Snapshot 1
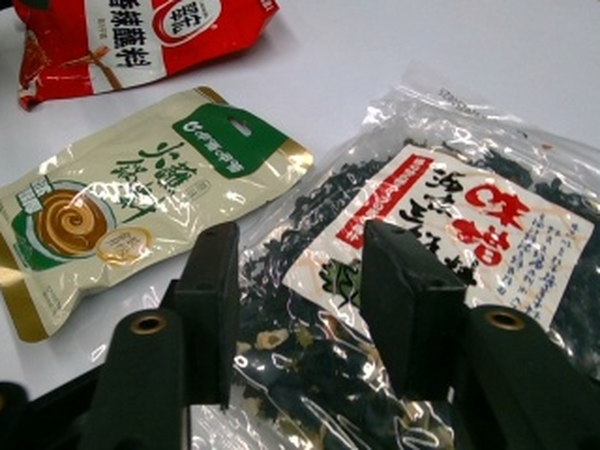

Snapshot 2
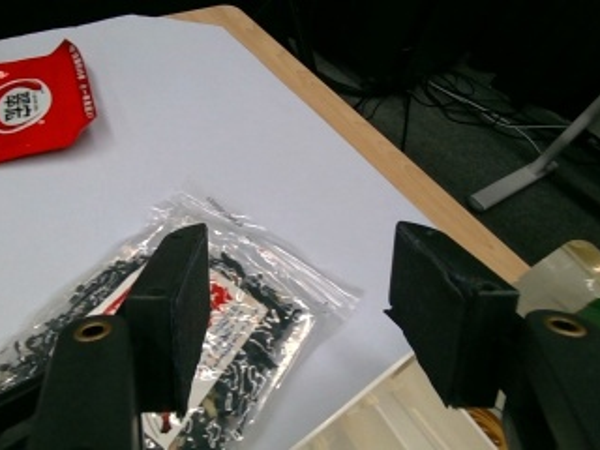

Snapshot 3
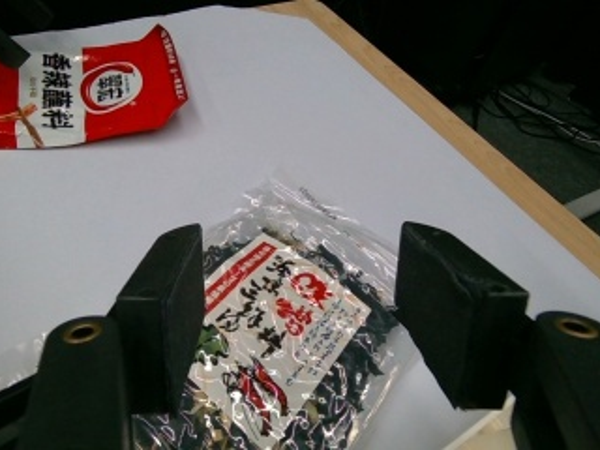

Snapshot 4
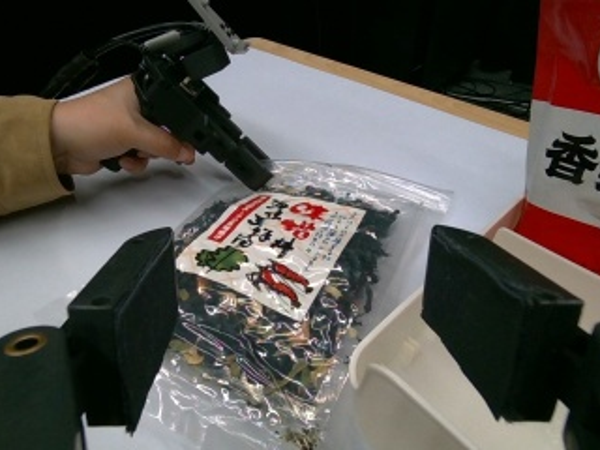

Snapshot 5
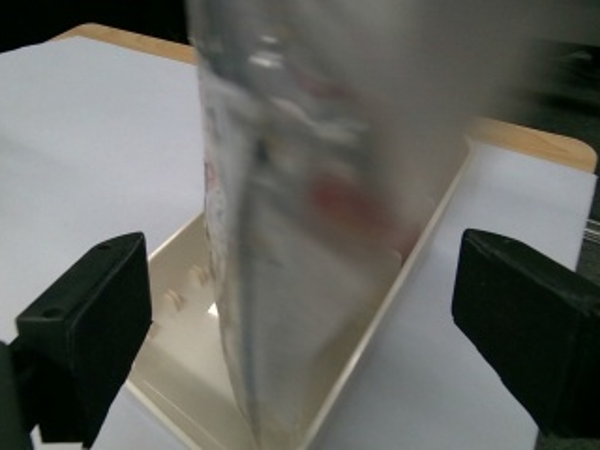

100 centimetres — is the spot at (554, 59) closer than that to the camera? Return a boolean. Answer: false
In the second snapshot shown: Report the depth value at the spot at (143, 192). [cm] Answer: Roughly 38.0 centimetres from the viewpoint.
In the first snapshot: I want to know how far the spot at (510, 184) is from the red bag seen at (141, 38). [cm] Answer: Estimated: 30.2 centimetres.
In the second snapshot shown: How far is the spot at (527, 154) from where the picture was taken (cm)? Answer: About 176.0 centimetres.
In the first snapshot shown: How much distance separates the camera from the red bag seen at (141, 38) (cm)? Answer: That's 33.5 centimetres.
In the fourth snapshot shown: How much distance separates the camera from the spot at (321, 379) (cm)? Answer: Approximately 23.0 centimetres.
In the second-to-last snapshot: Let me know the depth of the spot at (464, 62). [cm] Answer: The depth is 196.4 centimetres.
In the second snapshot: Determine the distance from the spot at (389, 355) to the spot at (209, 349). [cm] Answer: Roughly 15.1 centimetres in a straight line.
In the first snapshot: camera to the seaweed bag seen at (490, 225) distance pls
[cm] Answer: Roughly 20.5 centimetres.
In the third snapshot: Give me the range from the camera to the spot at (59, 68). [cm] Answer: The camera is 40.1 centimetres from the spot at (59, 68).
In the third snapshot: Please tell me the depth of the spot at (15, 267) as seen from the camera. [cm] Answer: 28.0 centimetres from the camera.
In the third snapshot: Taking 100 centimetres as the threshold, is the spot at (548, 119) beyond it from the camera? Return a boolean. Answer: true
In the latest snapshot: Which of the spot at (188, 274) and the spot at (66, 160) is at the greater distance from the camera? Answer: The spot at (66, 160) is the farther one.
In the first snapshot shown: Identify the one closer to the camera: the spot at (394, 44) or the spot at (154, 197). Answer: The spot at (154, 197) is nearer the lens.
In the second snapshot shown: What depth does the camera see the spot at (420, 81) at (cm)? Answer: About 185.7 centimetres from the camera.
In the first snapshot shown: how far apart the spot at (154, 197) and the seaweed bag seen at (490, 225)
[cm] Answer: I get 18.0 centimetres.
